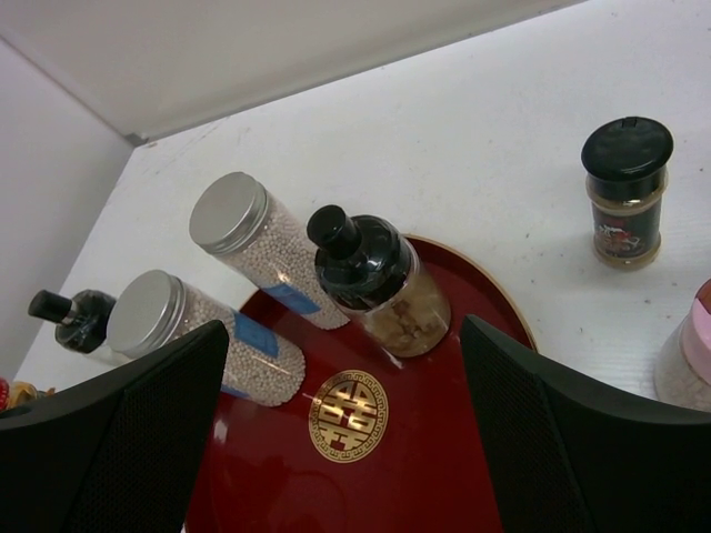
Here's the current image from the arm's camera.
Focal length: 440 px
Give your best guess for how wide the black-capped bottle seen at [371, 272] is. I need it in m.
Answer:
Approximately 0.059 m.
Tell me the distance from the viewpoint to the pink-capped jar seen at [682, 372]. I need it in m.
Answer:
I'd say 0.203 m.
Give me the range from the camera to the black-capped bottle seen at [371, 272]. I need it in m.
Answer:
Roughly 0.255 m.
